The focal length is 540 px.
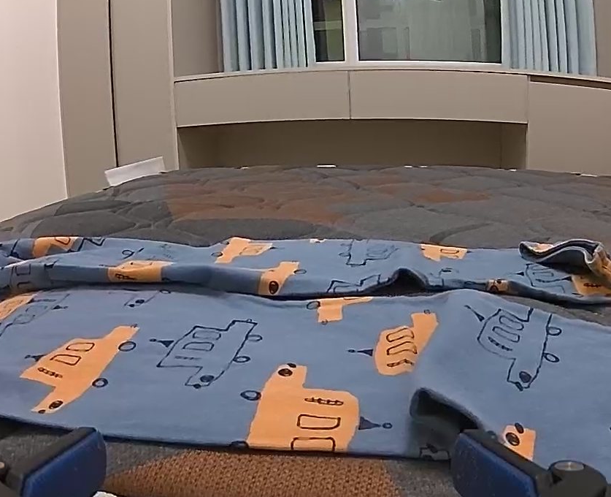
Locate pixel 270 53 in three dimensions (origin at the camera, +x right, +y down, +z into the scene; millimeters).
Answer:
(-156, -915, 2420)

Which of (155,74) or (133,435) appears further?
(155,74)

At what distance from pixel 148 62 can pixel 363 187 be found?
55.45 inches

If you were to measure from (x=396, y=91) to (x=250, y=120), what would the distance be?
57.1 cm

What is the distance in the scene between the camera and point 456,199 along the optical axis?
88.3 cm

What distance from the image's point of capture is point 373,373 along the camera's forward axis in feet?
0.83

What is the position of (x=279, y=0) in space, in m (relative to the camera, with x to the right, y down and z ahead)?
(-0.108, -1.171, 2.356)

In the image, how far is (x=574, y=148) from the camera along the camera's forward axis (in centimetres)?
186.7

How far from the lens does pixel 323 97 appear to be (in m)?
2.00

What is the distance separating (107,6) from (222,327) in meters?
2.17

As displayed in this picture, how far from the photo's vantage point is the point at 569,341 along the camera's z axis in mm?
269

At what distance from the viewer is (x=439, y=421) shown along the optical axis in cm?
18.9

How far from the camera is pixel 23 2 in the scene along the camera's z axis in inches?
72.92

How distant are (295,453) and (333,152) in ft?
7.29

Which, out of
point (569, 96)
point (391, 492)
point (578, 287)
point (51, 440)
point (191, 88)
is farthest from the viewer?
point (191, 88)

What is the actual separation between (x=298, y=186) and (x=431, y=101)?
1.08m

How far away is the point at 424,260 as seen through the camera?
45.2cm

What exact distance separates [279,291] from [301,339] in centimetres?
7.7

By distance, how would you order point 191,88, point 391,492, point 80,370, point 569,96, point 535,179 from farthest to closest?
point 191,88, point 569,96, point 535,179, point 80,370, point 391,492

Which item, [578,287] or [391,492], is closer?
[391,492]

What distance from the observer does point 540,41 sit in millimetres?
2190

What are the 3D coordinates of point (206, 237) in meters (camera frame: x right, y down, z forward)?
(-0.116, -0.014, 0.629)
